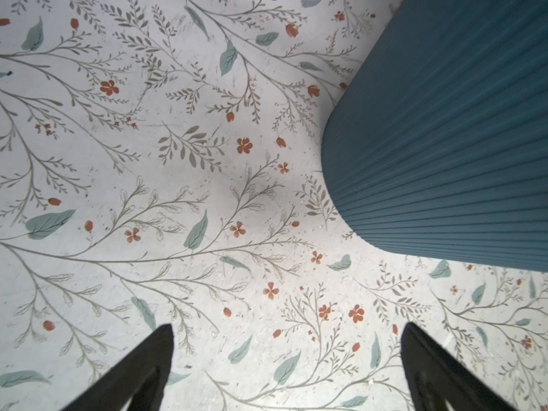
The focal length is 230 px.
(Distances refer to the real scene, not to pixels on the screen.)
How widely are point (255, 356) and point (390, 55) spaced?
240 millimetres

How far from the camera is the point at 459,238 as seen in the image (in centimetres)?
13.5

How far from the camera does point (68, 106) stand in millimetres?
209

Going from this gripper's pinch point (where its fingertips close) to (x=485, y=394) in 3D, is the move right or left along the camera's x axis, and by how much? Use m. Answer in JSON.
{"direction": "right", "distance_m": 0.052}

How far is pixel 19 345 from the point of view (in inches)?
6.93

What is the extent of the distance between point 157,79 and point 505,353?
19.15 inches

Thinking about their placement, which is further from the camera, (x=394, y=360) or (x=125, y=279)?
(x=394, y=360)

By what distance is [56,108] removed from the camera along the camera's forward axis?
0.677 ft

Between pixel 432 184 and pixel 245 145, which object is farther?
pixel 245 145

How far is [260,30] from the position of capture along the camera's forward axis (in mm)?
264

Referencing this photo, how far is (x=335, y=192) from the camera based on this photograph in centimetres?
23.2

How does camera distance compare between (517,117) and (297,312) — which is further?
(297,312)

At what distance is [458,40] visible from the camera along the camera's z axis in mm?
93

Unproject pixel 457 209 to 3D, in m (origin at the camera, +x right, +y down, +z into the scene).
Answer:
(0.100, 0.002, 0.120)

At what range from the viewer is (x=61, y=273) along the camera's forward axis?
0.188 metres

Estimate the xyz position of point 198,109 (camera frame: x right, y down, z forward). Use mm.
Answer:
(-74, -89, 233)

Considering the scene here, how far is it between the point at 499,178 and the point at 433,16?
0.253ft

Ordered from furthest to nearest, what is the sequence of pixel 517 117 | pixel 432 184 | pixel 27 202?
pixel 27 202 → pixel 432 184 → pixel 517 117

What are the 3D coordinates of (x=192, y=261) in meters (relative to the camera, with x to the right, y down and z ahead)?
(-0.071, 0.046, 0.209)

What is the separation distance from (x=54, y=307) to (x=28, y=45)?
0.207 m

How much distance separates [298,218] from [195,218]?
99 mm

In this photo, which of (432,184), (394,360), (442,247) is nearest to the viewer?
(432,184)

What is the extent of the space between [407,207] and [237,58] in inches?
8.70

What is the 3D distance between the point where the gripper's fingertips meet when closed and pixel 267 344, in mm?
135

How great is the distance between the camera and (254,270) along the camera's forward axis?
0.219 m

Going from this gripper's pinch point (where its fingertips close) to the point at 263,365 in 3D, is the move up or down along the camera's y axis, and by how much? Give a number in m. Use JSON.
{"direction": "down", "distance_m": 0.083}

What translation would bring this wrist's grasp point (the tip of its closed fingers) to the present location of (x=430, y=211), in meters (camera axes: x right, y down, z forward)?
(0.092, -0.047, 0.044)
